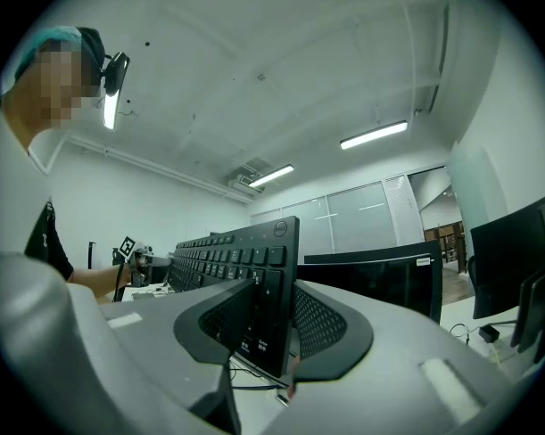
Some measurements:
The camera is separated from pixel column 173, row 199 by 269 centimeters.
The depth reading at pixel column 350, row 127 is 237 centimeters.
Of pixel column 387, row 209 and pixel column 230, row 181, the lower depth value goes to pixel column 387, row 209.
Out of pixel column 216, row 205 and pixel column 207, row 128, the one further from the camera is pixel column 216, row 205.
